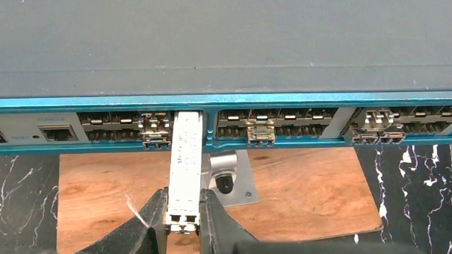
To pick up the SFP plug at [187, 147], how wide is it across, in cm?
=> Just about 1.3 cm.
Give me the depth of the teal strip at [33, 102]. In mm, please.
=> Roughly 139 mm.
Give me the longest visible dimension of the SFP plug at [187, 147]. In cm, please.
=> Best guess, 5.3 cm.
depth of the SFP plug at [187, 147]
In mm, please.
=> Roughly 139 mm.
